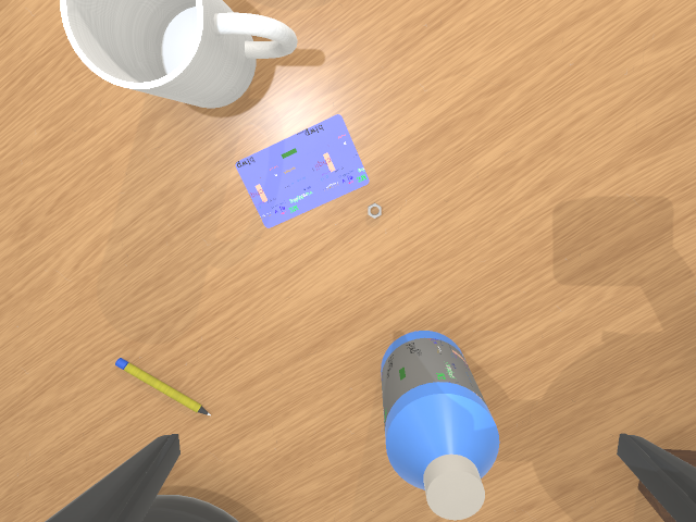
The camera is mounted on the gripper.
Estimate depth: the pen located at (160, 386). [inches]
Around 14.8 inches

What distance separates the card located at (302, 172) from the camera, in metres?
Around 0.337 metres

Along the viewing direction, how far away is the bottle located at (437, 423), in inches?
Around 10.2 inches

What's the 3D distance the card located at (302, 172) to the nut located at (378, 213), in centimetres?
Around 6.4 centimetres

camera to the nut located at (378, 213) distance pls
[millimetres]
Around 338 millimetres

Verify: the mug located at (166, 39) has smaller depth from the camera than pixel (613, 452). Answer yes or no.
Yes

